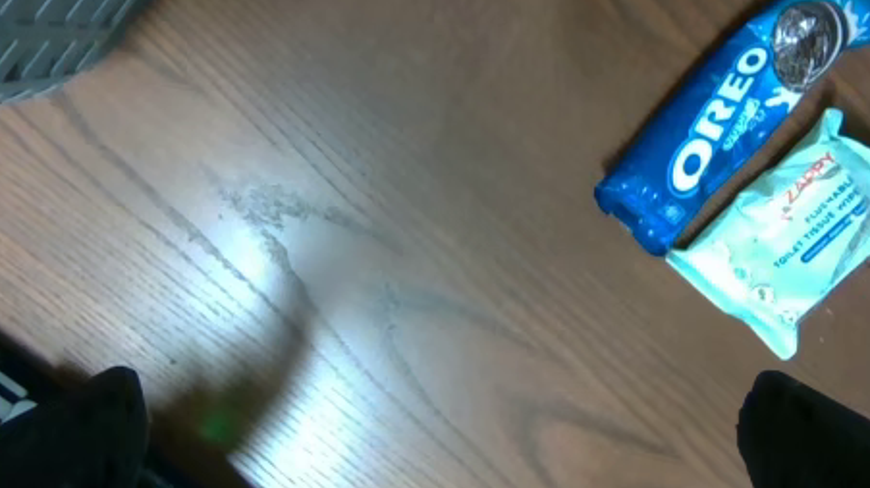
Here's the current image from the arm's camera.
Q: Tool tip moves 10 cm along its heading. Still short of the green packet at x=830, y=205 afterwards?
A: yes
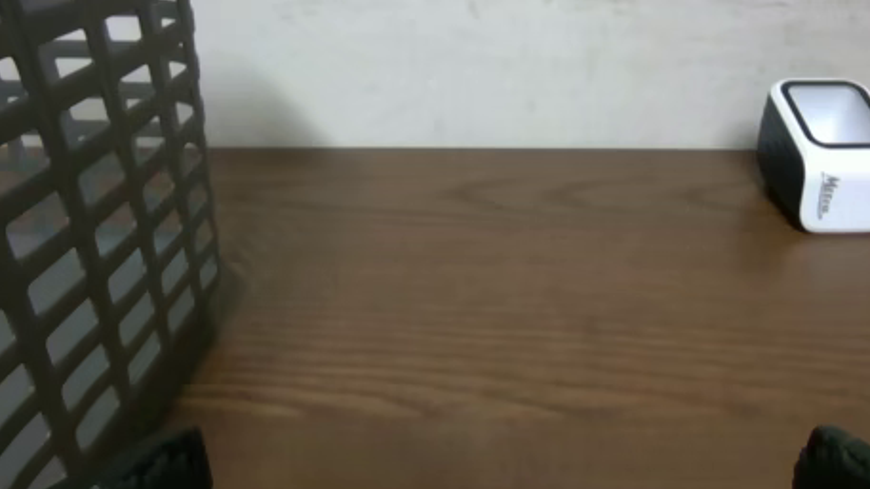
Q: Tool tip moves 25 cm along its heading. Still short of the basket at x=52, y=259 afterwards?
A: no
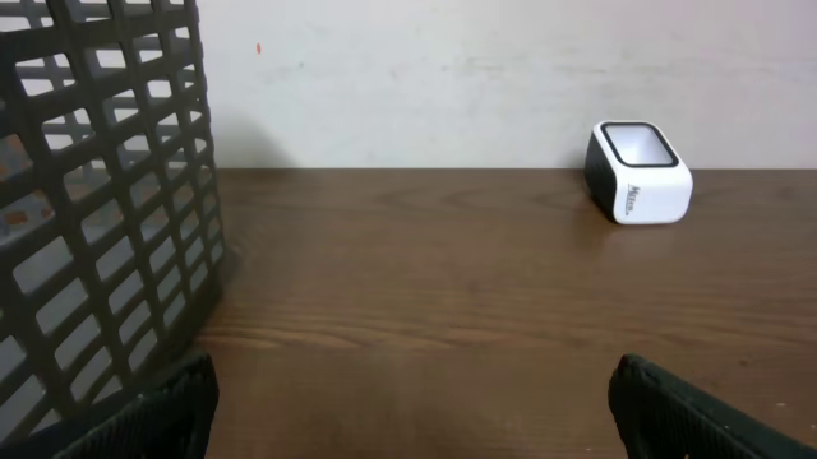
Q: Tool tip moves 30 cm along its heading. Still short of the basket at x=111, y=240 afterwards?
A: no
